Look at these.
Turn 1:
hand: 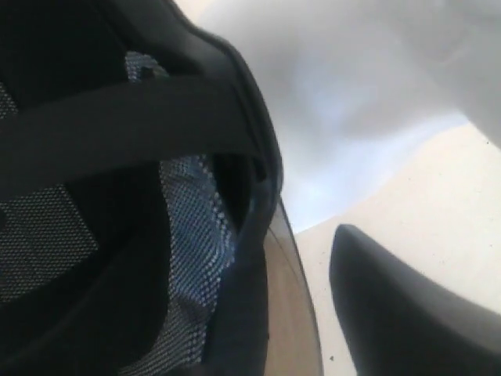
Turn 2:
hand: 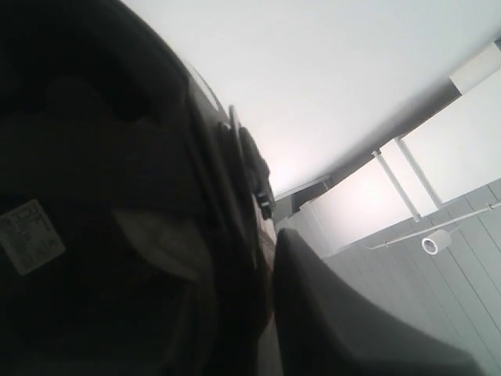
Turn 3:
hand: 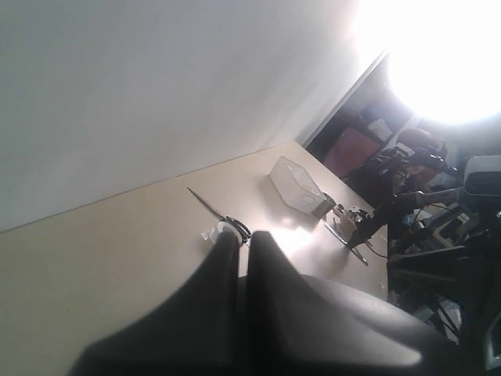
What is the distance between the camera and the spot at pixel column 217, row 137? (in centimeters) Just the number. 104.4
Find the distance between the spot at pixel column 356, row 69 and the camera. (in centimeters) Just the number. 207.2
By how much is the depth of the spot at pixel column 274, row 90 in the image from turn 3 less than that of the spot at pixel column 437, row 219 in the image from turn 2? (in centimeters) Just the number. 181.4
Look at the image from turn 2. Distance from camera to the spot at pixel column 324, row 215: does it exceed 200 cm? Yes
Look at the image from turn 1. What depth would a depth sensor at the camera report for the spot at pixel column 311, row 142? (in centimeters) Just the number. 24.4
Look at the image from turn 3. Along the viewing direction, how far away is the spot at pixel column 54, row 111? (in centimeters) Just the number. 47.4
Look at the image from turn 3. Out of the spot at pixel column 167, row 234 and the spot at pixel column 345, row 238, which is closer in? spot at pixel column 167, row 234
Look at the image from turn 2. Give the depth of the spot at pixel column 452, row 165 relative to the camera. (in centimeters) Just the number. 215.0
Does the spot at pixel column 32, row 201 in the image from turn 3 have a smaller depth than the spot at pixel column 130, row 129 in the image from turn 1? No
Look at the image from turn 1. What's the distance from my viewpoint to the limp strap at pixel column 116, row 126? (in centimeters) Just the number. 8.5
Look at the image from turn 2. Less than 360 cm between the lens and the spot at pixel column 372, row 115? Yes
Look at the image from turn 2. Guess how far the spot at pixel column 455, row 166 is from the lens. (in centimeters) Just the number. 212.9
